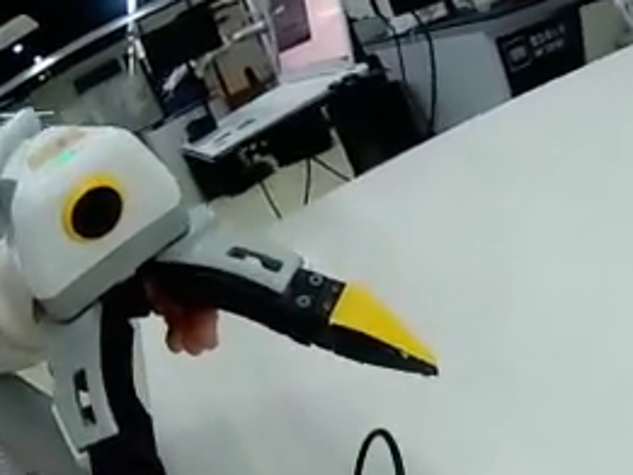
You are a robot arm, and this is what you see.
Operator: If you stretched a string from the spot at (573, 212) straight to the spot at (602, 23), how long would it be?
1) 218.7 centimeters
2) 88.9 centimeters
3) 139.4 centimeters
Robot: 1
Operator: Is the spot at (127, 71) nearer the camera than the spot at (573, 212) is?
1) No
2) Yes
Robot: 1
Operator: Estimate the distance from the camera to the spot at (583, 100).
1) 59.4 centimeters
2) 31.0 centimeters
Robot: 1
